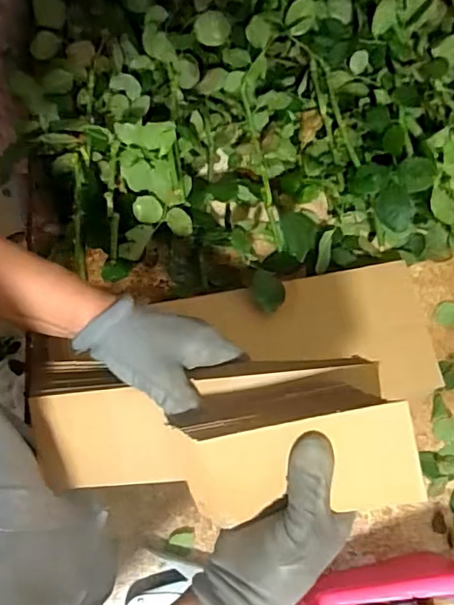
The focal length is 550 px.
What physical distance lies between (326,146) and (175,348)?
0.42m

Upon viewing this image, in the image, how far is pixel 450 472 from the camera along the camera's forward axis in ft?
2.09

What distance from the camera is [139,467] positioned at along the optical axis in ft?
1.43

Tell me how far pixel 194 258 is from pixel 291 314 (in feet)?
0.47

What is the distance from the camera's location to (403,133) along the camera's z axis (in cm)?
66.4

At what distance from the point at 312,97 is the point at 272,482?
558 mm

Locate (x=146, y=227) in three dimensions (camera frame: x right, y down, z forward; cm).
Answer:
(-10.0, -8.7, 67.3)

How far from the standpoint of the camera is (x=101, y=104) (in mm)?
695

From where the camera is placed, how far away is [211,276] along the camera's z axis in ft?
2.35

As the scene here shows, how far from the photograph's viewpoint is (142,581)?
581 millimetres

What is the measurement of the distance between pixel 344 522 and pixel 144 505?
0.30m

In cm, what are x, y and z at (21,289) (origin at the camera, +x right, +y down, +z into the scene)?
(-15.6, -0.8, 40.8)

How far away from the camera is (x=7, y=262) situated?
1.334 feet

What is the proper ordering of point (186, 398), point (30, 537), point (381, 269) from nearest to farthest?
point (30, 537)
point (186, 398)
point (381, 269)

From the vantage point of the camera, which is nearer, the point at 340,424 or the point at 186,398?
the point at 340,424

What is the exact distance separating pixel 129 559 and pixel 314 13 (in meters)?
0.69

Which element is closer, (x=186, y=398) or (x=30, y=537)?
(x=30, y=537)

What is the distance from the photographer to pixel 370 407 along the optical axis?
351 millimetres

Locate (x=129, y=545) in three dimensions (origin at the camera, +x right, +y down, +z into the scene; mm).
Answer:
(-111, 275, 592)

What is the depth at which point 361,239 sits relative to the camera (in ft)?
2.43

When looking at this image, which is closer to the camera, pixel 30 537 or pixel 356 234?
pixel 30 537

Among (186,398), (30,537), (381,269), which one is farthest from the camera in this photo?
(381,269)

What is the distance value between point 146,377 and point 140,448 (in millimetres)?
71
